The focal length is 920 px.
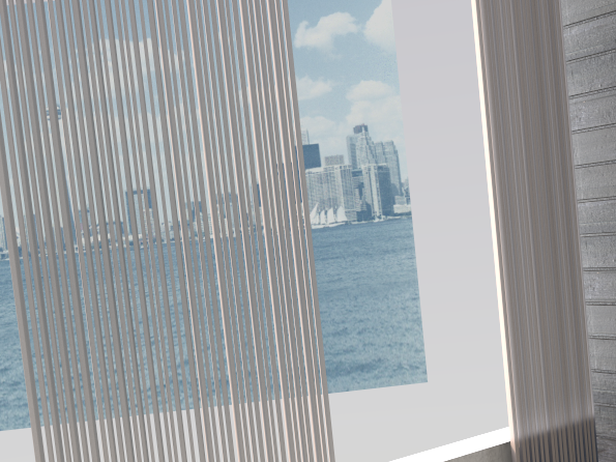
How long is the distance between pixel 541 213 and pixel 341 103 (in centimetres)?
2909

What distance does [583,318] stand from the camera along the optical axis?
4.14 metres

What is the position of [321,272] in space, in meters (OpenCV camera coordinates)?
(0.47, 1.50, 32.71)

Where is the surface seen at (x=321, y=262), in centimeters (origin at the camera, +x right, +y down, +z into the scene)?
(47, 113, 3273)

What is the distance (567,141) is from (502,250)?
2.03ft

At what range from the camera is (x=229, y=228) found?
3.13m

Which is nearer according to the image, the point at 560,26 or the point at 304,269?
the point at 304,269

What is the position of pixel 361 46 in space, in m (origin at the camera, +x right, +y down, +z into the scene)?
(1.86, -6.44, 32.85)

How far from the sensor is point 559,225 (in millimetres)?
4079

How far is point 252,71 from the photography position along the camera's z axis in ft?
10.5

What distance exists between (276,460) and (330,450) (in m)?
0.24

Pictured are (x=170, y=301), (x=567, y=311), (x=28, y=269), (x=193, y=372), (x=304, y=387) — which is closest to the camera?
(x=28, y=269)

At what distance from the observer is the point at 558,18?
4133 millimetres

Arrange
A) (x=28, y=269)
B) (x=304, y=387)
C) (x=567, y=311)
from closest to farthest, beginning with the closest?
(x=28, y=269)
(x=304, y=387)
(x=567, y=311)

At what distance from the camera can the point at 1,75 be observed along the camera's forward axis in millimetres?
2712

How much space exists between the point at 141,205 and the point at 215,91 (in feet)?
1.58

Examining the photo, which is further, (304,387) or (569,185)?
(569,185)

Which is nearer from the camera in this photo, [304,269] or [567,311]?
[304,269]

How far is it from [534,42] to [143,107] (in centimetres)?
188

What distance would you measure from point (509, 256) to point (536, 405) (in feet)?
2.16

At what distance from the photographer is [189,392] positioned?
32318 mm

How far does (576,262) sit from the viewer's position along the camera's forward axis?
4154 mm

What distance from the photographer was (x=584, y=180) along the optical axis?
135 inches
